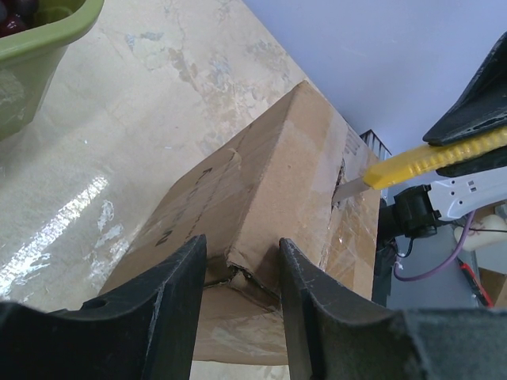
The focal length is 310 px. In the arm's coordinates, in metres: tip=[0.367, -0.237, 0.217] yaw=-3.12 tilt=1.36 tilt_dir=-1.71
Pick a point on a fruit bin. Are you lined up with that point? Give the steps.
Fruit bin: pixel (32, 53)
Going straight down, the gripper lands at: (241, 243)
Gap right in the picture: about -0.108 m
Gap up in the picture: about 0.097 m
Picture right, in the arm's axes = (cos(yaw), sin(yaw)) = (cos(-3.12), sin(-3.12)) = (-1.000, -0.022)
Picture up, in the arm's axes = (-sin(yaw), cos(yaw)) = (0.022, -1.000)
Move = gap right * picture right + gap up * picture up = -0.108 * (-1.000, -0.022) + 0.097 * (0.022, -1.000) = (0.110, -0.095) m
New position = tip + move = (0.367, -0.237) + (0.110, -0.095) = (0.477, -0.332) m
Distance to move = sqrt(0.110^2 + (-0.095)^2) = 0.145 m
Lined up (within 0.02 m)? 0.145 >= 0.02, so no
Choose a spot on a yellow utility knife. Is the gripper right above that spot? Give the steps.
Yellow utility knife: pixel (425, 158)
Going straight down, the gripper lands at: (241, 243)
Gap right in the picture: about 0.073 m
Gap up in the picture: about 0.042 m
Picture right, in the arm's axes = (cos(yaw), sin(yaw)) = (cos(-3.12), sin(-3.12)) = (-1.000, -0.022)
Picture up, in the arm's axes = (-sin(yaw), cos(yaw)) = (0.022, -1.000)
Move = gap right * picture right + gap up * picture up = 0.073 * (-1.000, -0.022) + 0.042 * (0.022, -1.000) = (-0.072, -0.044) m
New position = tip + move = (0.367, -0.237) + (-0.072, -0.044) = (0.295, -0.281) m
Distance to move = sqrt((-0.072)^2 + (-0.044)^2) = 0.084 m
Lined up (within 0.02 m)? 0.084 >= 0.02, so no
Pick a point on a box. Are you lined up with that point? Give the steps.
Box: pixel (263, 190)
Going straight down, the gripper lands at: (241, 243)
Gap right in the picture: about 0.008 m
Gap up in the picture: about 0.027 m
Picture right, in the arm's axes = (cos(yaw), sin(yaw)) = (cos(-3.12), sin(-3.12)) = (-1.000, -0.022)
Picture up, in the arm's axes = (-sin(yaw), cos(yaw)) = (0.022, -1.000)
Move = gap right * picture right + gap up * picture up = 0.008 * (-1.000, -0.022) + 0.027 * (0.022, -1.000) = (-0.007, -0.027) m
New position = tip + move = (0.367, -0.237) + (-0.007, -0.027) = (0.360, -0.264) m
Distance to move = sqrt((-0.007)^2 + (-0.027)^2) = 0.028 m
Lined up (within 0.02 m)? 0.028 >= 0.02, so no
